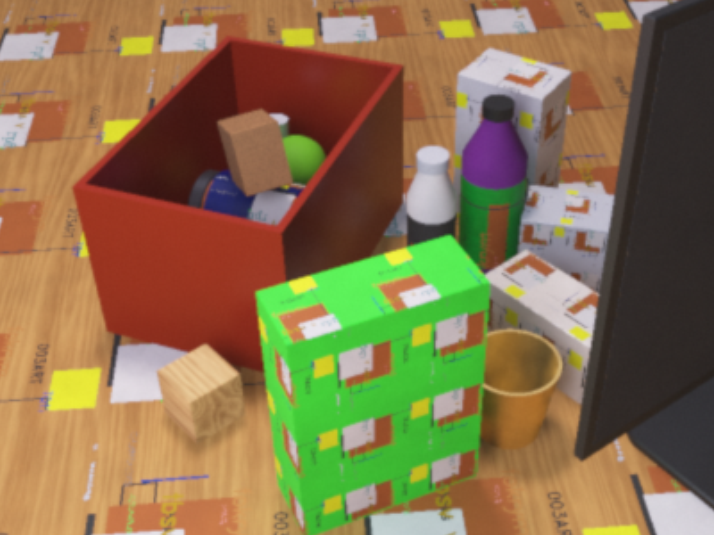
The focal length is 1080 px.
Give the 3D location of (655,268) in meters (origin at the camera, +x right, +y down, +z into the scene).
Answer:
(0.178, 0.001, 0.640)

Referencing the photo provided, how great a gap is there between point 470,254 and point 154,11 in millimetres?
750

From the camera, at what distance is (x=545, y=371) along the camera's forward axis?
91.6 centimetres

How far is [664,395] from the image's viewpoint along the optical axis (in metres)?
0.740

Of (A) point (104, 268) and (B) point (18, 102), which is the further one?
(B) point (18, 102)

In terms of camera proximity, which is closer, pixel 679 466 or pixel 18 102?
pixel 679 466

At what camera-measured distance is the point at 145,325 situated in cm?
102.2

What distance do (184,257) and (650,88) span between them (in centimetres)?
50.7

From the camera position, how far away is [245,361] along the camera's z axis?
0.999 m

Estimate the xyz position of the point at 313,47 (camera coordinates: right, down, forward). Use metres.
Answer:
(-0.060, -0.304, 1.498)

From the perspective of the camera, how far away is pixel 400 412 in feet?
2.648

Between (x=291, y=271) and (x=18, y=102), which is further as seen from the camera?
(x=18, y=102)

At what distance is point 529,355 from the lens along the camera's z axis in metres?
0.926

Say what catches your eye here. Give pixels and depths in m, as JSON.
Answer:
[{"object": "cup", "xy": [516, 373], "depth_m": 0.939}, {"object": "box", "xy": [256, 152], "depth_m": 0.992}]

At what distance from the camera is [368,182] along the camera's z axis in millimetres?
1072

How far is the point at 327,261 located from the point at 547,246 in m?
0.221

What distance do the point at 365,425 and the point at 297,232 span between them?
0.197 m

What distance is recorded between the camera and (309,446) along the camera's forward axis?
2.582 feet
